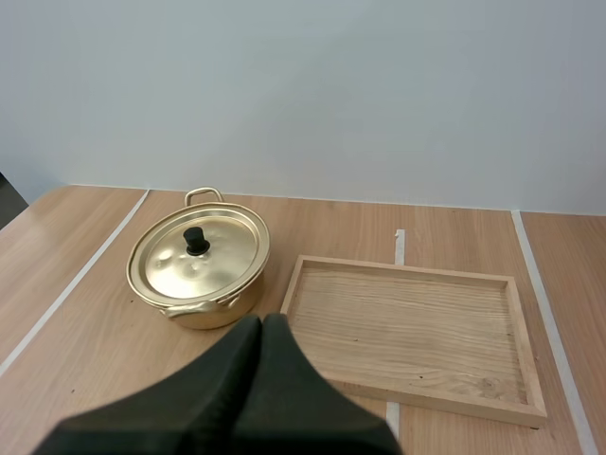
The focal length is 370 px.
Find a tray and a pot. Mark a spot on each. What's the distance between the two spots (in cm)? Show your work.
Tray: at (516, 327), depth ≈ 38.5 cm
Pot: at (199, 266), depth ≈ 41.7 cm
Offset in the image plane ≈ 34.8 cm
Depth offset = 41.7 − 38.5 = 3.2 cm
Straight-line distance = √(offset in the image plane² + depth offset²) = √(34.8² + 3.2²) = 34.9 cm
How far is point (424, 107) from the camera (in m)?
0.468
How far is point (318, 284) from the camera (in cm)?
46.7
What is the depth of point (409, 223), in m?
0.546
